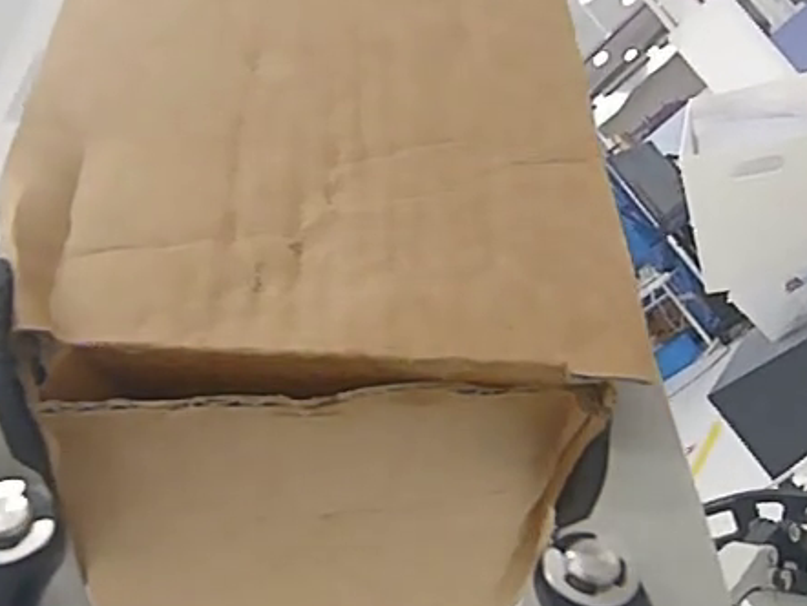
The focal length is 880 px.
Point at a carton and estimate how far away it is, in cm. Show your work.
Pixel: (331, 318)
Endpoints: (17, 292), (634, 292)
Size in the image = 634 - 17 = 617 px
Real size ~ 7.4 cm
Depth = focal length * real size / size in the image = 880 * 7.4 / 617 = 10.6 cm
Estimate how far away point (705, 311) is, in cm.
731.9
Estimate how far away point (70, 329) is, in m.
0.100
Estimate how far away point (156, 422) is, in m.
0.105
